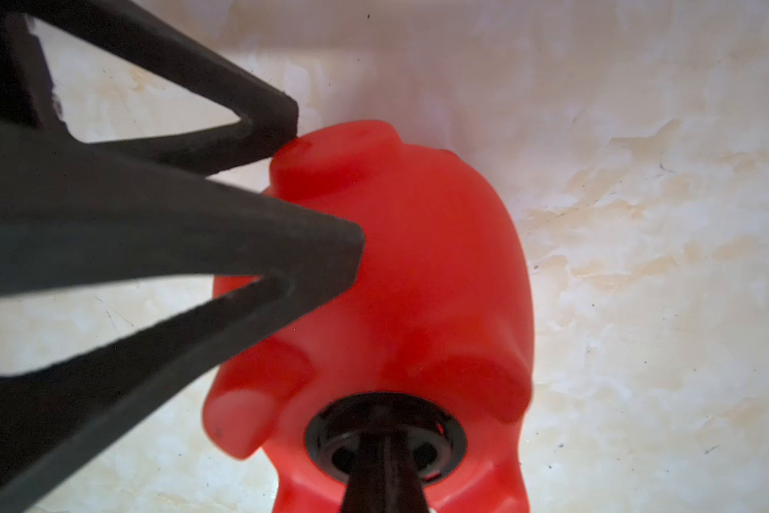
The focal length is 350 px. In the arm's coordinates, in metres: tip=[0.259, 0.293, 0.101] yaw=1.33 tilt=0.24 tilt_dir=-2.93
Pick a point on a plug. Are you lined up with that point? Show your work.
Plug: at (325, 433)
Going straight down, the gripper lands at: (404, 304)
Gap right in the image ~ -0.014 m
Gap up in the image ~ 0.008 m, after correcting for the viewing angle (in raw pixels, the point is below the landing spot)
Image right, in the arm's axes = (cos(yaw), sin(yaw)) = (cos(1.33), sin(1.33)) = (0.238, 0.971)
Image up, in the arm's axes = (-sin(yaw), cos(yaw)) = (-0.971, 0.238)
Move = gap right * image right + gap up * image up = -0.014 * (0.238, 0.971) + 0.008 * (-0.971, 0.238) = (-0.011, -0.012) m
New position = tip + move = (0.259, 0.293) + (-0.011, -0.012) = (0.248, 0.281) m
Length of the move = sqrt((-0.011)**2 + (-0.012)**2) = 0.016 m
Lined up (within 0.02 m)? 0.016 < 0.02, so yes
